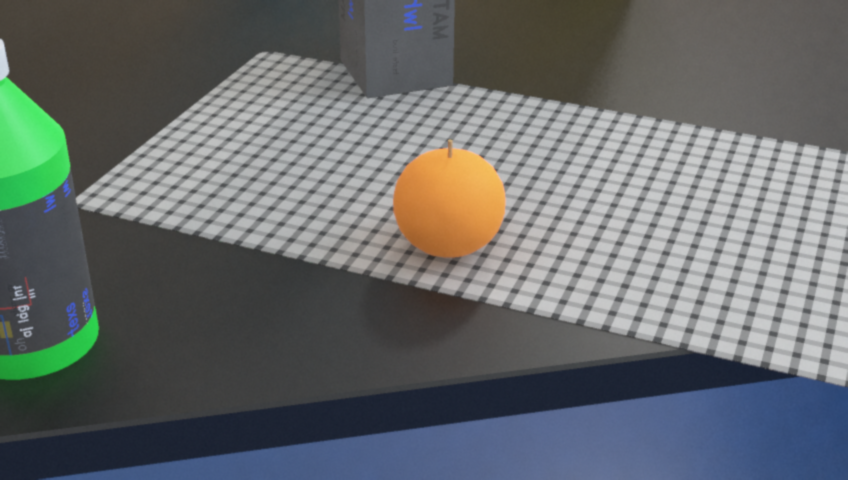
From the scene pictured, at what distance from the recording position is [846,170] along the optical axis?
77.4 centimetres

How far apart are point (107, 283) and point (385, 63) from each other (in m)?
0.277

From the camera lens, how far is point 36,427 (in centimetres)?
56.7

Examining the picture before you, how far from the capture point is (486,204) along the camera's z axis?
25.88 inches

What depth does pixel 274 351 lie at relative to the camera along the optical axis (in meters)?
0.615

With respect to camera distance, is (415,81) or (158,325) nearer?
(158,325)

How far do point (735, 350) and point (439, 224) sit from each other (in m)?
0.167

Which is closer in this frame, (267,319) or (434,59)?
(267,319)

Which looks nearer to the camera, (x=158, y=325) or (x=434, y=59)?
(x=158, y=325)

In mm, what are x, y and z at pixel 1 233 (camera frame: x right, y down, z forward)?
(-192, -3, 552)

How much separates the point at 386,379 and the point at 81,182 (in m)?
0.275

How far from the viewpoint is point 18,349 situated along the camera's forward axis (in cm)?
58.7

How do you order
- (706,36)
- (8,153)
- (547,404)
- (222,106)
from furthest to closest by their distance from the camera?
(706,36) → (222,106) → (547,404) → (8,153)

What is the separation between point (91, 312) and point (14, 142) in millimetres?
109

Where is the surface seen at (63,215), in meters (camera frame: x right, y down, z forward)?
(-0.170, -0.012, 0.572)

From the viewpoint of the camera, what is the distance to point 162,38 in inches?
37.40

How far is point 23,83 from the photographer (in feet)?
2.889

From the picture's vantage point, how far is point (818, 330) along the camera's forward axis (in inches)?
24.82

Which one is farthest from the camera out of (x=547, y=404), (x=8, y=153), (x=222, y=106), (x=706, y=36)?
(x=706, y=36)

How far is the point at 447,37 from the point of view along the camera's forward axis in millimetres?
855

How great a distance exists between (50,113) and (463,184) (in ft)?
1.120

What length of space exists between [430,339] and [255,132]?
25.6cm

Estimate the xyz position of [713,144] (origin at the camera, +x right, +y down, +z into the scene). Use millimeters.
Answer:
(191, -63, 803)
